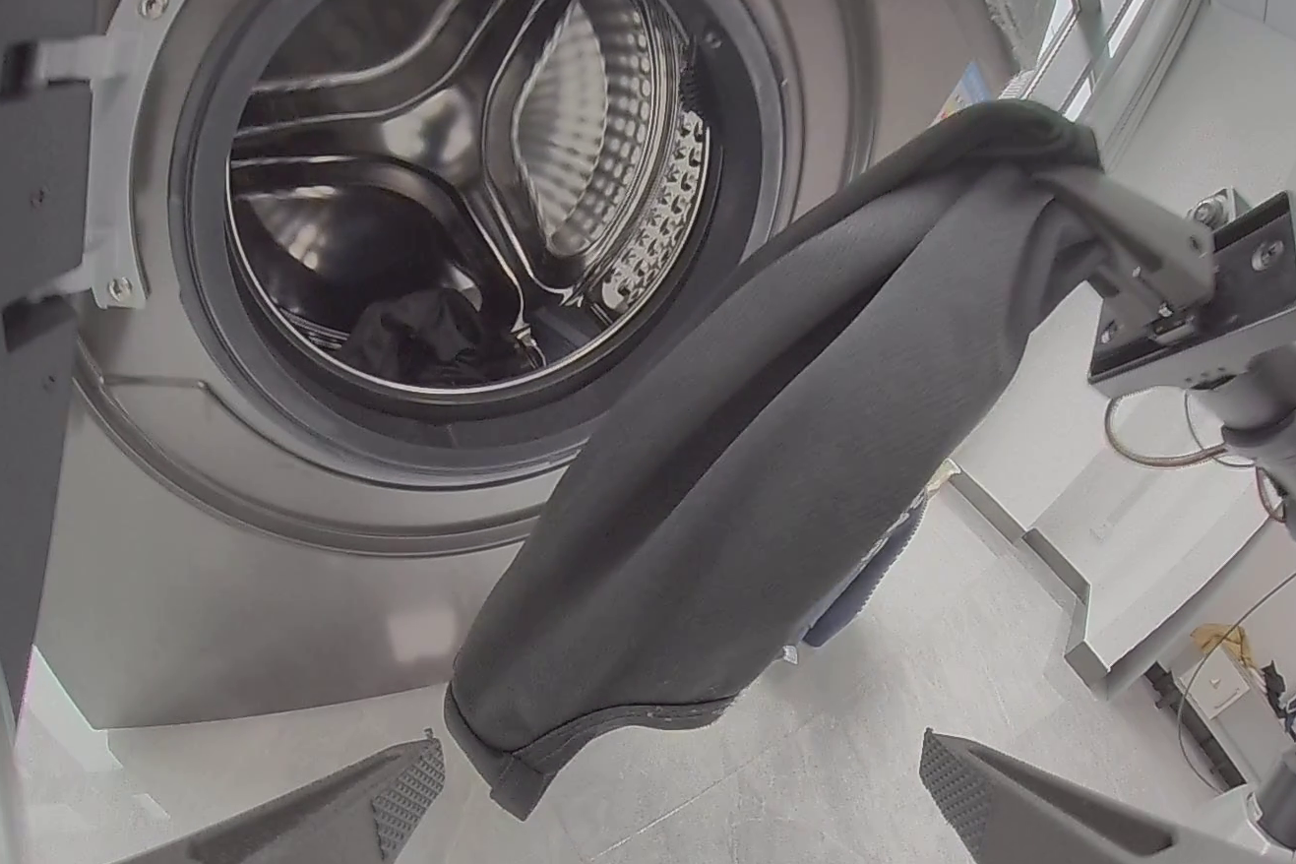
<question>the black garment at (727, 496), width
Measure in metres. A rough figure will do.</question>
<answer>0.07</answer>
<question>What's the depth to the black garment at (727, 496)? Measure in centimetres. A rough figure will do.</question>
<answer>12</answer>
